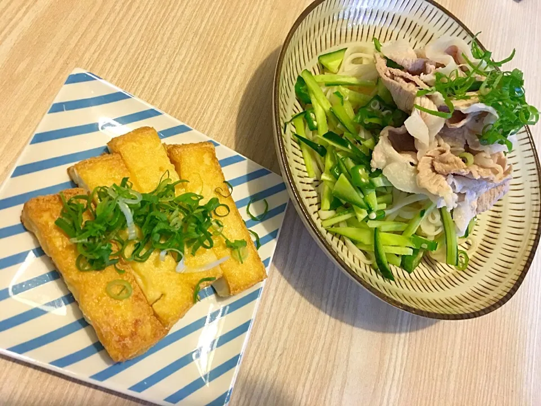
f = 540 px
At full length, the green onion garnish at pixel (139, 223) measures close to 0.12 meters.
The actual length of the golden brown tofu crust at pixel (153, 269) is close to 0.13 meters.
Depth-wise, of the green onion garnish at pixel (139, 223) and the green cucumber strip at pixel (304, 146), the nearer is the green onion garnish.
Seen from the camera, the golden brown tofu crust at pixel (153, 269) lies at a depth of 0.37 meters.
